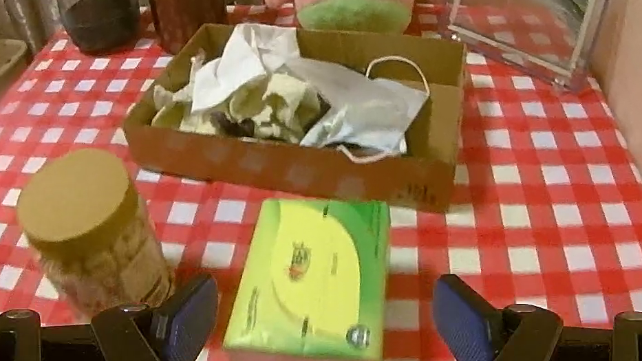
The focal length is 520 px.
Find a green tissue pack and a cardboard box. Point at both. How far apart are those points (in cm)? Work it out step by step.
Green tissue pack: at (312, 294), depth ~ 32.4 cm
Cardboard box: at (286, 167), depth ~ 48.3 cm
Gap in the image plane ~ 8.5 cm
Depth gap = 48.3 - 32.4 = 15.9 cm
Distance = sqrt(gap in the image plane**2 + depth gap**2) = sqrt(8.5**2 + 15.9**2) = 18.0 cm
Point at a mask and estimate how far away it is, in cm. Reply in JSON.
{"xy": [371, 114], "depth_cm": 47.7}
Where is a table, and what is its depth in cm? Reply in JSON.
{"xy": [548, 194], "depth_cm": 48.3}
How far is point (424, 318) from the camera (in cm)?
39.7
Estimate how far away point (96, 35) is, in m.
0.716
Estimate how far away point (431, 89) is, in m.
0.619
